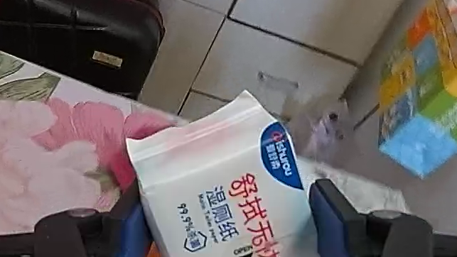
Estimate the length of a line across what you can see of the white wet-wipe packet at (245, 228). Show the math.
Real size ≈ 3.9 cm
Opposite edges: (161, 254), (309, 210)
Apparent size = √((309 - 161)² + (254 - 210)²) = 154 px
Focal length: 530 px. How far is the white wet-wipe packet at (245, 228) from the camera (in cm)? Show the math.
Distance = focal length · real size / apparent size = 530 · 3.9 / 154 = 13.4 cm
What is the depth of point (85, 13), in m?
0.78
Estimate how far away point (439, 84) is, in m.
0.73
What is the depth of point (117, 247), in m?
0.10
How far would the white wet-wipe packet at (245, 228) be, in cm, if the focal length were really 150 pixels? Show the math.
Distance = focal length · real size / apparent size = 150 · 3.9 / 154 = 3.8 cm
